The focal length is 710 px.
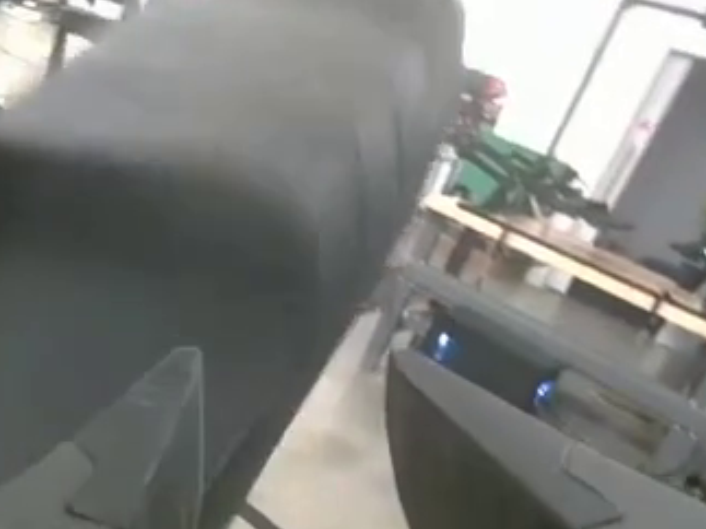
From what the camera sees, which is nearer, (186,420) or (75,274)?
(186,420)

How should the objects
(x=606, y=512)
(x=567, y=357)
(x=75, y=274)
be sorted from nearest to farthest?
(x=606, y=512)
(x=75, y=274)
(x=567, y=357)

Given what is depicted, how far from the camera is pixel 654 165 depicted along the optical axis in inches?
154.26

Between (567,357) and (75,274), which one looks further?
(567,357)

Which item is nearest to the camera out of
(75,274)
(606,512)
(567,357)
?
(606,512)

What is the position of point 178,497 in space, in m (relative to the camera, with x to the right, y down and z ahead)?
(-0.021, 0.027, 0.081)

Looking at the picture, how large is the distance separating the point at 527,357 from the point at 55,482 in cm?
278.9

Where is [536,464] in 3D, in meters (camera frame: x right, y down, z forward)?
(0.017, 0.020, 0.074)

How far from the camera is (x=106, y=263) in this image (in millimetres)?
143

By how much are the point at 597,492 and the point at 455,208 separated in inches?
115.63

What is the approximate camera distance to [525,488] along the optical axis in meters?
0.071

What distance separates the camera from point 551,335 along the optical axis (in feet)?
9.397

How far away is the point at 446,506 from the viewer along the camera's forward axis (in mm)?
87

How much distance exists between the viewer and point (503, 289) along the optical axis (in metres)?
3.151

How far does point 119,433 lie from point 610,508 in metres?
0.047

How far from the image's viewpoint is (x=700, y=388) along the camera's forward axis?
9.377 ft

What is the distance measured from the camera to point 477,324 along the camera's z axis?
2.855 metres

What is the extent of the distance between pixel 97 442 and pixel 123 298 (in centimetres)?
7.8

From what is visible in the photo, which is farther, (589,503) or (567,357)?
(567,357)

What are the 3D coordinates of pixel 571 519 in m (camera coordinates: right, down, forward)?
(0.018, 0.022, 0.066)

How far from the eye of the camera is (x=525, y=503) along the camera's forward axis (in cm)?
7.1

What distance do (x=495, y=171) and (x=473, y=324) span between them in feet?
2.791

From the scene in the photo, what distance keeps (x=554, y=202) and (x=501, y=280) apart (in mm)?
426
